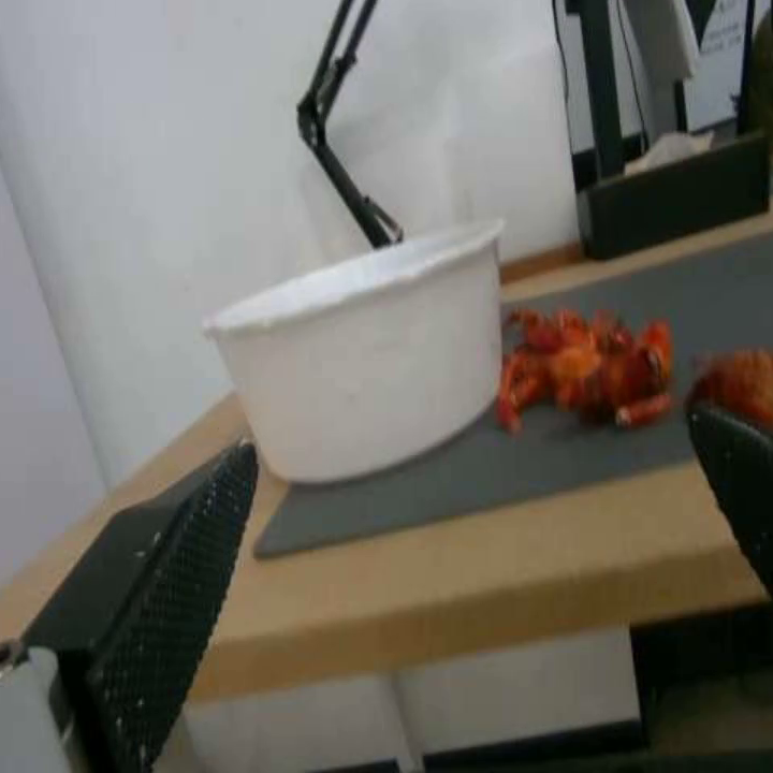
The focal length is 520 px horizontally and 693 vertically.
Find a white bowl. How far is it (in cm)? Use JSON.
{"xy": [362, 361], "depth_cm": 30.2}
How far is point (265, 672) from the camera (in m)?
0.230
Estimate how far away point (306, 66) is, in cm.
80.6
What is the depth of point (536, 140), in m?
0.747
